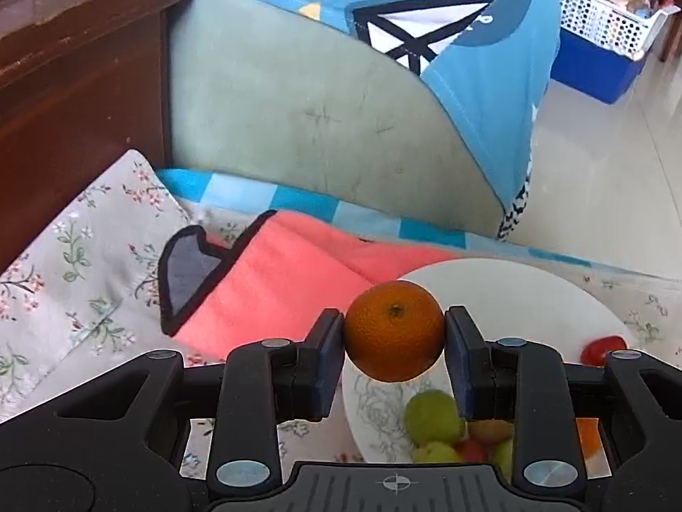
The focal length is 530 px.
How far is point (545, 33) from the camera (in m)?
0.365
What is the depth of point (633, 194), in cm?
122.6
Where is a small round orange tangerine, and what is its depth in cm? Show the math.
Pixel: (395, 325)
Edges: (394, 281), (394, 382)
Size in the image = 382 - 281 = 101 px
Actual size ≈ 2.7 cm
Depth = focal length · actual size / size in the image = 530 · 2.7 / 101 = 14.2 cm
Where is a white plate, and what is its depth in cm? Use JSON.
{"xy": [509, 299], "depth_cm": 34.8}
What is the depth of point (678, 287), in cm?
41.7
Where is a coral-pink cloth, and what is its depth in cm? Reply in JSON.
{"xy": [298, 267], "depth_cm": 32.3}
